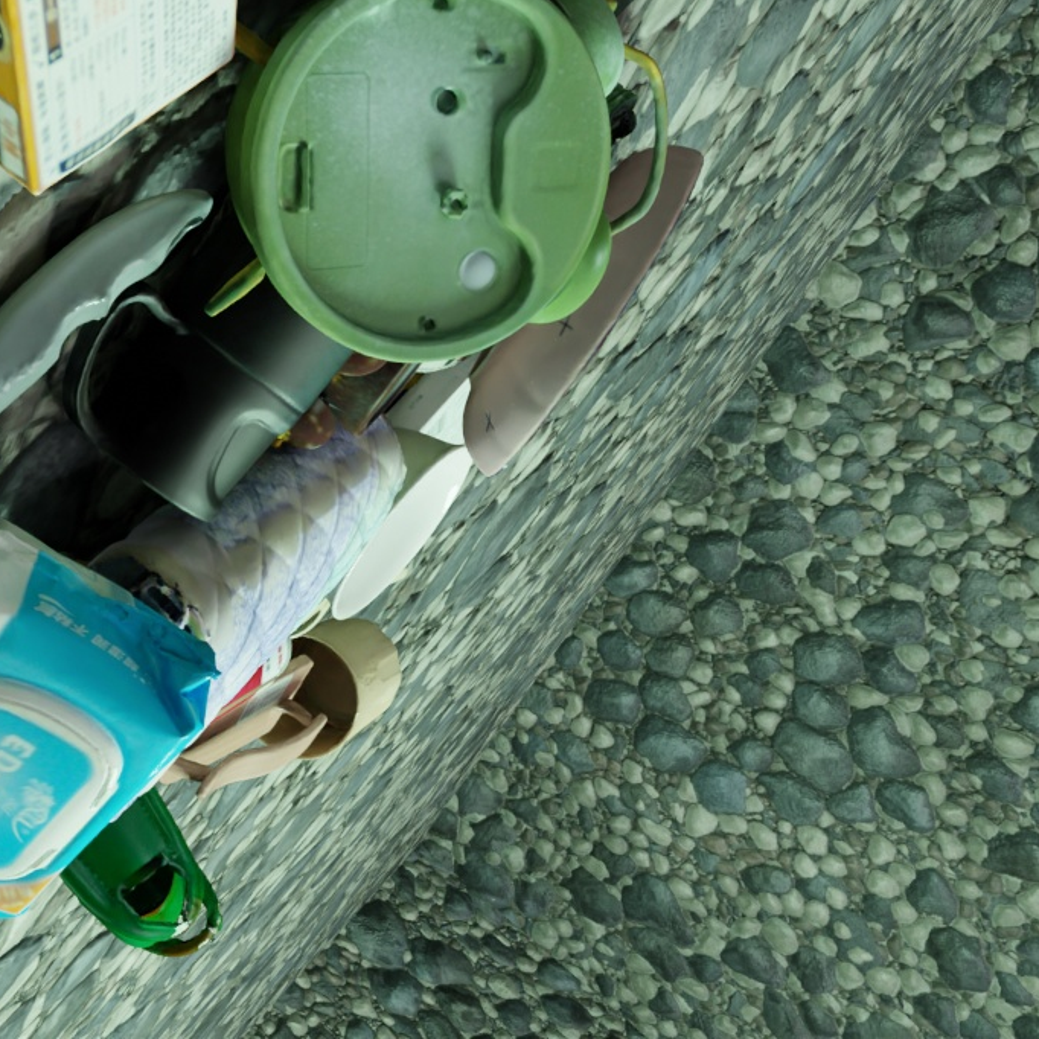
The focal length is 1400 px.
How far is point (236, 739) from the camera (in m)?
0.809
